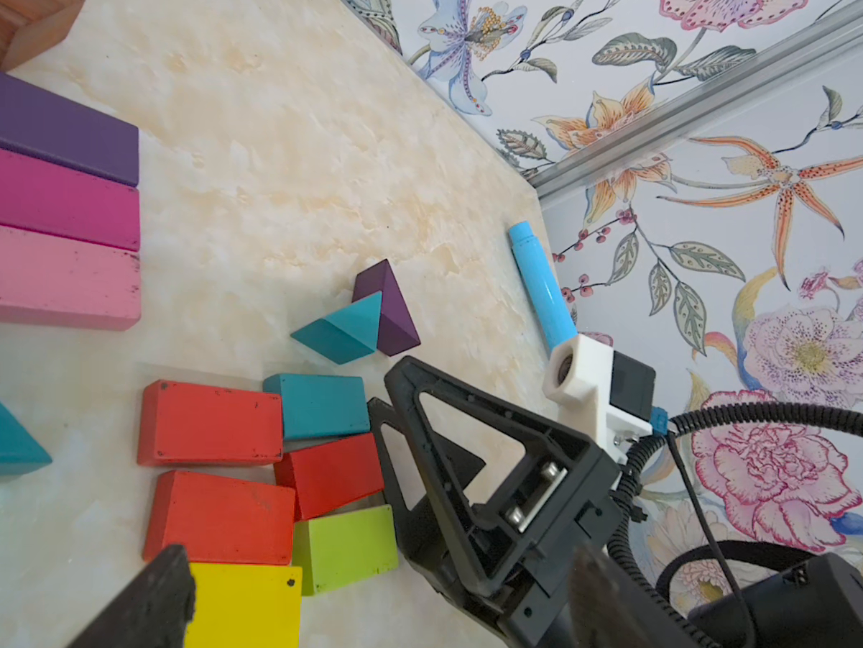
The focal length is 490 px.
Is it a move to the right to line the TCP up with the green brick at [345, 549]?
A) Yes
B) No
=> B) No
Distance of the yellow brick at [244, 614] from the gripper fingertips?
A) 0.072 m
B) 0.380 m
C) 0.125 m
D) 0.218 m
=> C) 0.125 m
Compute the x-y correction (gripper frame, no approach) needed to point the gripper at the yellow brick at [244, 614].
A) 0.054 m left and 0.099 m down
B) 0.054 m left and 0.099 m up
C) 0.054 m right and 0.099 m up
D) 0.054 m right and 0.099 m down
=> A) 0.054 m left and 0.099 m down
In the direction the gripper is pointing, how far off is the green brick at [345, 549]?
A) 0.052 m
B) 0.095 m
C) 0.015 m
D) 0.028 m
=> B) 0.095 m
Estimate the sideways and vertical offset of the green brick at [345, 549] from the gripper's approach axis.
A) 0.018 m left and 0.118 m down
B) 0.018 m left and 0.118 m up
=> A) 0.018 m left and 0.118 m down
